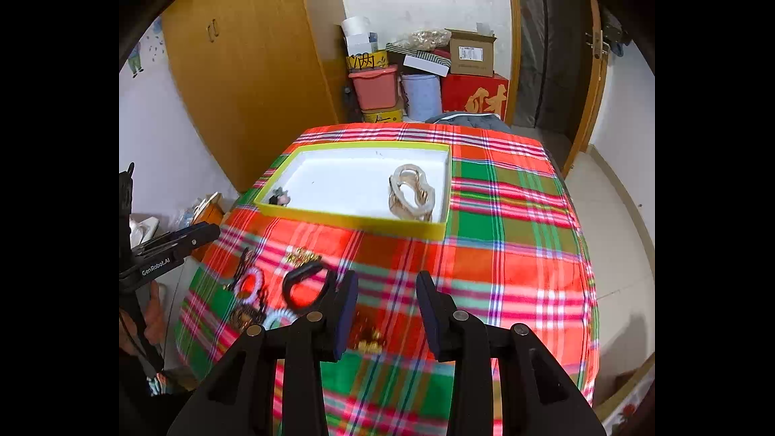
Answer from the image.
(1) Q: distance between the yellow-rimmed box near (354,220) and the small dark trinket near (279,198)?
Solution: Approximately 0.149 metres.
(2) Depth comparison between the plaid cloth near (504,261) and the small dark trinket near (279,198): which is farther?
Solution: The small dark trinket.
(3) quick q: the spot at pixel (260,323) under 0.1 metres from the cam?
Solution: No.
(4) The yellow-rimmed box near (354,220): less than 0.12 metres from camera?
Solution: No.
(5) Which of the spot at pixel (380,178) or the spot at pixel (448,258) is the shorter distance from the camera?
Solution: The spot at pixel (448,258).
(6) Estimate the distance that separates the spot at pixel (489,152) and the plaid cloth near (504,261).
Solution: Approximately 0.216 metres.
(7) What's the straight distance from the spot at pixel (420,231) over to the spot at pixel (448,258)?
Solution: Approximately 0.041 metres.
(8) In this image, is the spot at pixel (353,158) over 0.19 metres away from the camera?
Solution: Yes.
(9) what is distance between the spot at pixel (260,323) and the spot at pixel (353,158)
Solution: Approximately 0.294 metres.
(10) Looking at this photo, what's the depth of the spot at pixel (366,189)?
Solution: Approximately 0.294 metres.
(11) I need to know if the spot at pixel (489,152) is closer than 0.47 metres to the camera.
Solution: Yes.
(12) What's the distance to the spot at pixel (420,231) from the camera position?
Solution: Approximately 0.220 metres.
